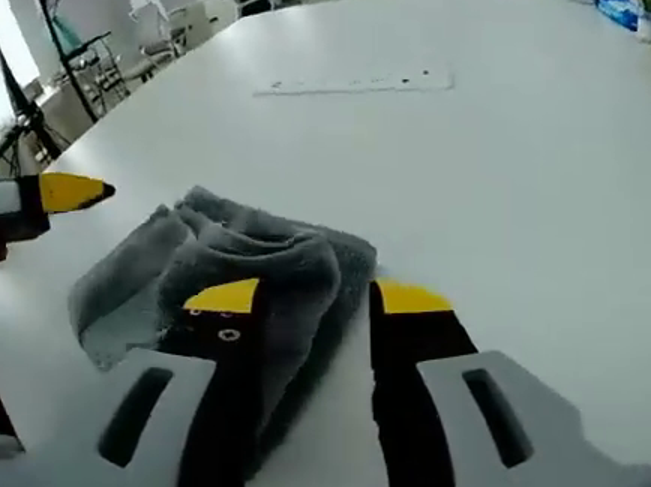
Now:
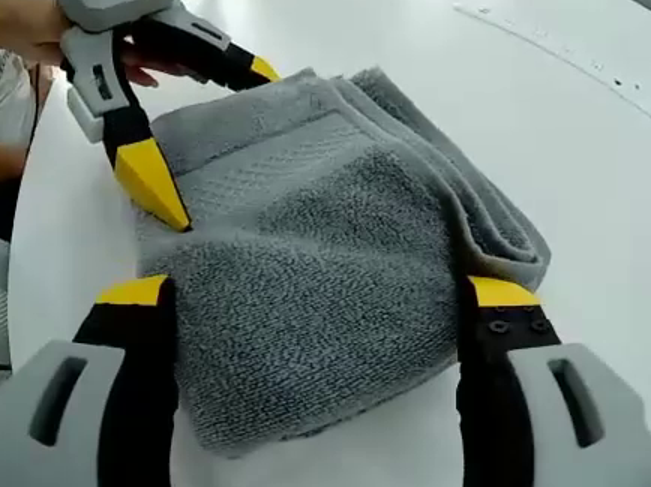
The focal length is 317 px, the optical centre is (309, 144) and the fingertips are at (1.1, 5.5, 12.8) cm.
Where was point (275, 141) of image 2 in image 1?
[161, 278]
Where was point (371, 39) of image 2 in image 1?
[200, 153]
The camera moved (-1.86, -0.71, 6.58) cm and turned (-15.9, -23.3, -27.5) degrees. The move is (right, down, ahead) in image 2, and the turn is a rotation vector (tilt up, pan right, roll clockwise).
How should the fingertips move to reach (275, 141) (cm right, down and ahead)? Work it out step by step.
Same point in image 1: (161, 278)
Lens distortion: too large to triangulate
Estimated depth: about 18.2 cm
Right of the camera = (x - centre x) * depth / focal length = (275 - 309) * 18.2 / 317 = -2.0 cm
Down from the camera = (y - centre y) * depth / focal length = (141 - 144) * 18.2 / 317 = -0.2 cm
Offset = (right, down, depth) - fingertips = (-2.0, -0.2, 18.2) - (1.1, 5.5, 12.8) = (-3.1, -5.7, 5.4) cm
Would the fingertips close on that exact spot? no
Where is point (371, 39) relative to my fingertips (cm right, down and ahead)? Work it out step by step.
Same point in image 1: (200, 153)
Lens distortion: too large to triangulate
Estimated depth: about 32.2 cm
Right of the camera: about 6.6 cm
Down from the camera: about -11.2 cm
Offset = (right, down, depth) - fingertips = (6.6, -11.2, 32.2) - (1.1, 5.5, 12.8) = (5.5, -16.7, 19.4) cm
Would the fingertips close on that exact spot? no
